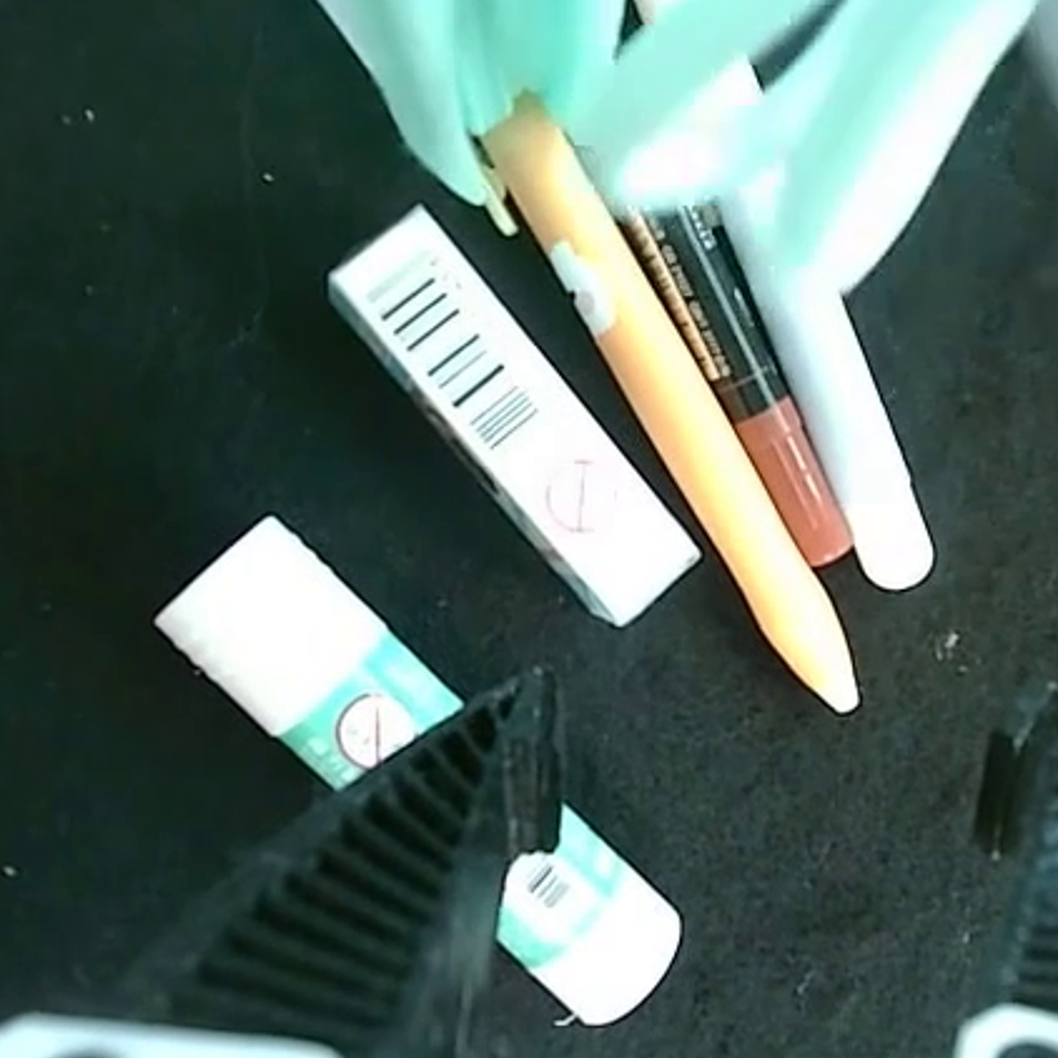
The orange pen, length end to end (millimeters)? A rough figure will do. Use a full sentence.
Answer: In real life, the orange pen is about 106 mm long.
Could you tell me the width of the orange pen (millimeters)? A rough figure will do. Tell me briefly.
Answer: The true width of the orange pen is 11 mm.
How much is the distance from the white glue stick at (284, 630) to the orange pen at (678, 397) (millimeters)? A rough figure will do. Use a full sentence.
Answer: The distance of the white glue stick from the orange pen is about 66 mm.
